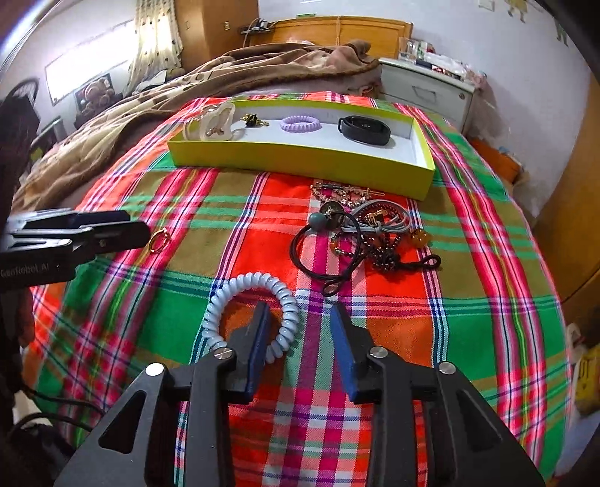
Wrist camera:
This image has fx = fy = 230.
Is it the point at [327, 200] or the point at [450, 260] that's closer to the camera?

point at [450, 260]

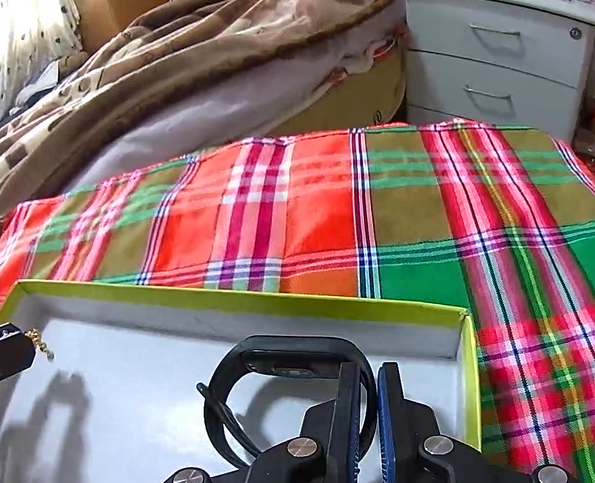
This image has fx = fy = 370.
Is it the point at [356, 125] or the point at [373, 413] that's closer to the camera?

point at [373, 413]

